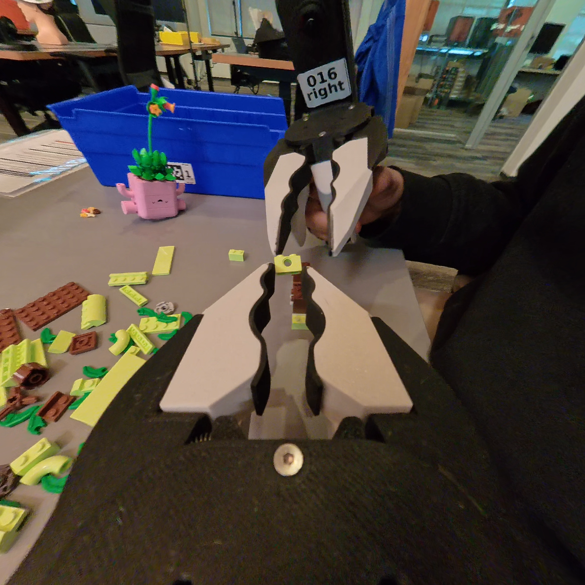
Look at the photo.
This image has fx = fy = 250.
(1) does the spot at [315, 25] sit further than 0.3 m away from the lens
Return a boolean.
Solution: false
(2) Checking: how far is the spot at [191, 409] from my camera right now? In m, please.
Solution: 0.064
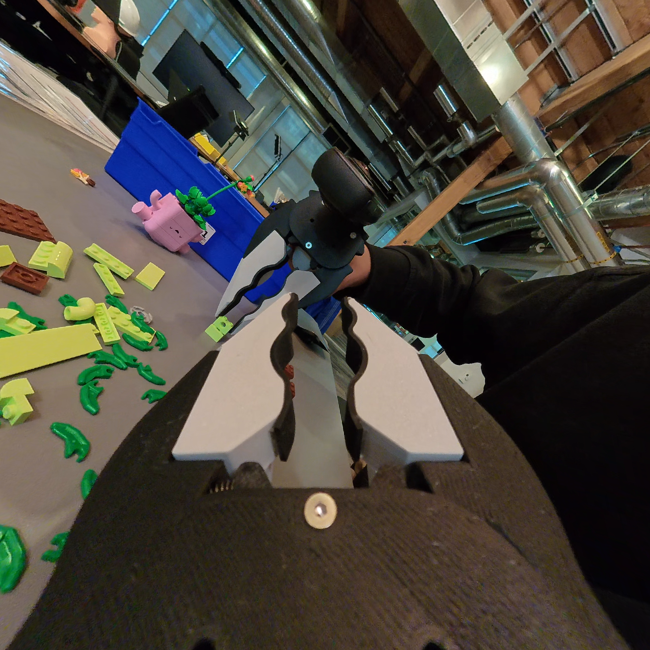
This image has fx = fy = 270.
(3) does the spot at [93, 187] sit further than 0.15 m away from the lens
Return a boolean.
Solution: true
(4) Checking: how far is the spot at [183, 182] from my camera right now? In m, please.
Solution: 0.376
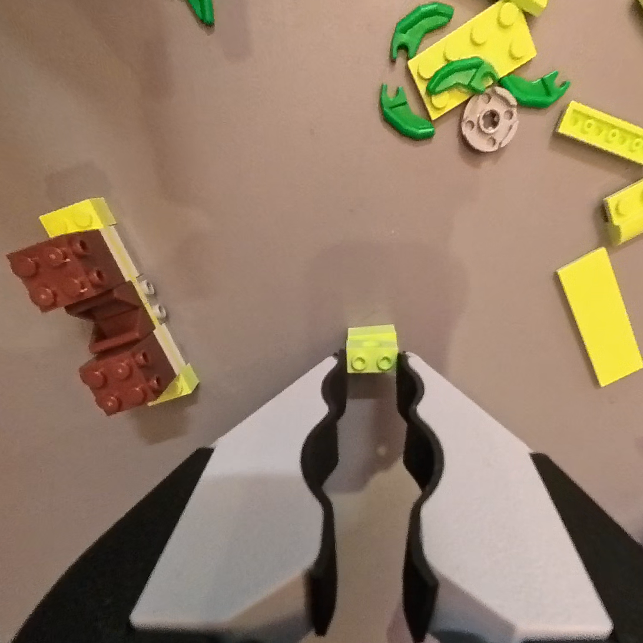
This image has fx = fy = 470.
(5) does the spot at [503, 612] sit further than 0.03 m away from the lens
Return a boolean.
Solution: true
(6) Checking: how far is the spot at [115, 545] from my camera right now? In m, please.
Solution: 0.073
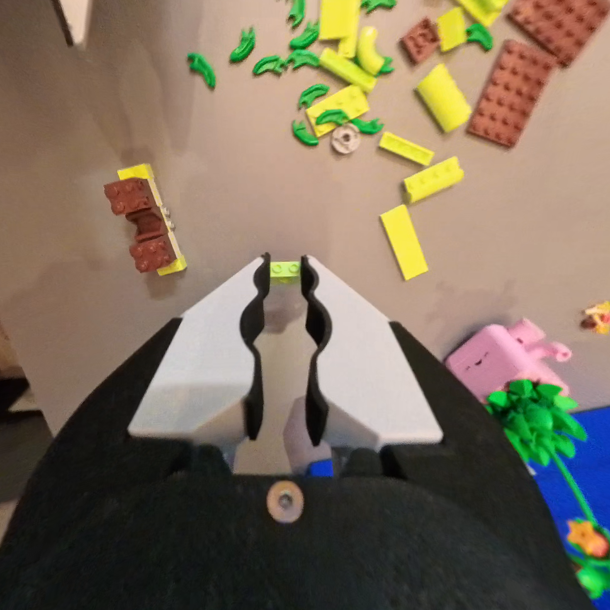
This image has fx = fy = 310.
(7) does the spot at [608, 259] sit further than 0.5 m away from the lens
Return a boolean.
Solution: false
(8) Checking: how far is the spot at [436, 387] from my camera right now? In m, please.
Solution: 0.077
